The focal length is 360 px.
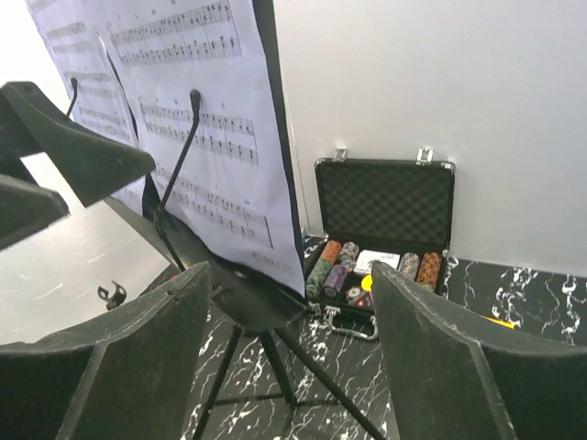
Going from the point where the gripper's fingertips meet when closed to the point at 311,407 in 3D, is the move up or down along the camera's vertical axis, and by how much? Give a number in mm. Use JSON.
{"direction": "down", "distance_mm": 297}

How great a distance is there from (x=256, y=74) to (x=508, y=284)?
2.499 ft

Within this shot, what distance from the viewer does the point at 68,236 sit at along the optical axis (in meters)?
0.828

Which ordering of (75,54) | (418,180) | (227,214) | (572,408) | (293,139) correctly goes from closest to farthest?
(572,408)
(227,214)
(75,54)
(418,180)
(293,139)

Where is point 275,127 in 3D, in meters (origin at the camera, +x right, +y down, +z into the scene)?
(-0.008, -0.043, 0.163)

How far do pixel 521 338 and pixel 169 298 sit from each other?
0.087 metres

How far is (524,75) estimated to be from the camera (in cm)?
57.5

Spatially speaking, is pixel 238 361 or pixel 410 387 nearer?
pixel 410 387

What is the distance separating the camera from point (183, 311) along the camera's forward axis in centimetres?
11.3

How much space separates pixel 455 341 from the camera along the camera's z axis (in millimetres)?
73

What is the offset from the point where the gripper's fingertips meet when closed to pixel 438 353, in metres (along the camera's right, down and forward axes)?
(0.034, 0.010, -0.068)

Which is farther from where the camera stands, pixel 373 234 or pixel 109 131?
pixel 373 234

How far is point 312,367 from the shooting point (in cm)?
47.7

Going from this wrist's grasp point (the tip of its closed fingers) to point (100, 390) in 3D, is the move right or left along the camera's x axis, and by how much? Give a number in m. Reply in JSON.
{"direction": "left", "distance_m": 0.034}

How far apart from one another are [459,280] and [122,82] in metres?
0.729

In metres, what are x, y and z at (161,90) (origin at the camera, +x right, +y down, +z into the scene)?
(-0.089, -0.090, 0.240)

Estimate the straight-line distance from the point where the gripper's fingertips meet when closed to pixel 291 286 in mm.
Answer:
73

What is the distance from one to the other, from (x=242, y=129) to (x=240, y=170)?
0.026m

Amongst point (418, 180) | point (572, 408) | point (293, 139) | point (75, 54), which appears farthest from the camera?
point (293, 139)

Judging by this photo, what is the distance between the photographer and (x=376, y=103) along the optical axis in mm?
714

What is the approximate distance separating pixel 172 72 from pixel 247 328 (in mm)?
161

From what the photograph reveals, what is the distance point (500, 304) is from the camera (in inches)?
27.52

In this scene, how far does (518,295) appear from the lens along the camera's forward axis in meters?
0.708

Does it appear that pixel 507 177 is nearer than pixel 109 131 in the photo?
No

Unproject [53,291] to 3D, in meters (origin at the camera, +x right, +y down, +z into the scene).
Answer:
(-0.550, 0.156, 0.815)

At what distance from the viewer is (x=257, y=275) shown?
24.7 centimetres

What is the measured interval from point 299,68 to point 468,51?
0.321 m
